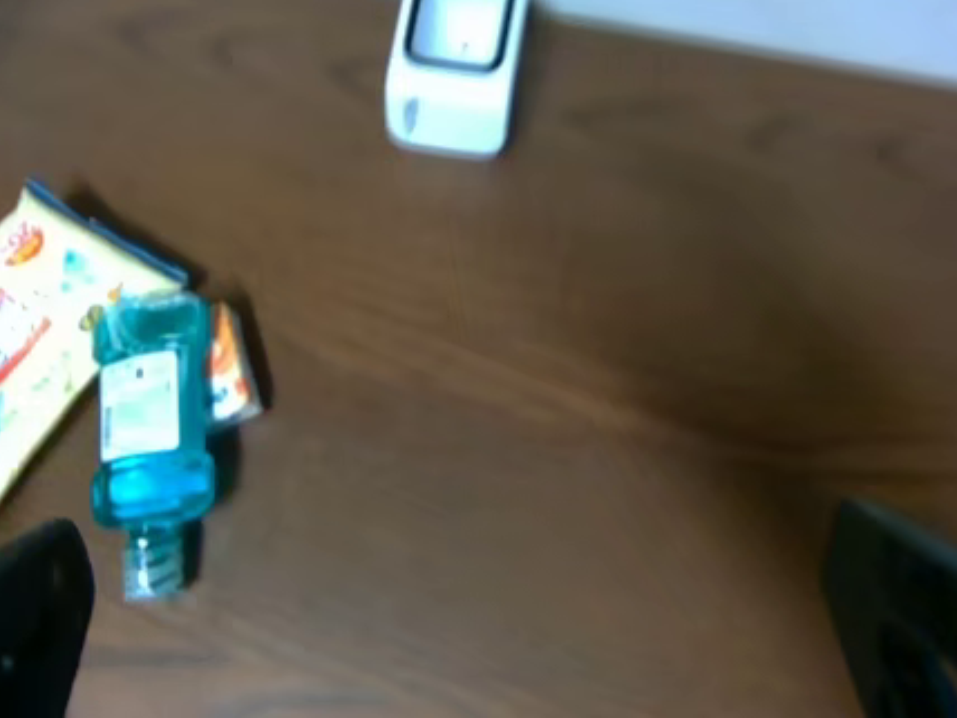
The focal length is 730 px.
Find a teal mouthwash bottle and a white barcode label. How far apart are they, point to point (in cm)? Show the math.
Teal mouthwash bottle: pixel (150, 329), depth ≈ 43.0 cm
White barcode label: pixel (137, 381), depth ≈ 42.0 cm
Difference in the image plane ≈ 3.0 cm
Depth difference = 43.0 - 42.0 = 1.0 cm
Distance = √(difference in the image plane² + depth difference²) = √(3.0² + 1.0²) = 3.2 cm
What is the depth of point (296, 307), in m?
0.50
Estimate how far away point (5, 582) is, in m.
0.08
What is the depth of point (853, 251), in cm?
50.2
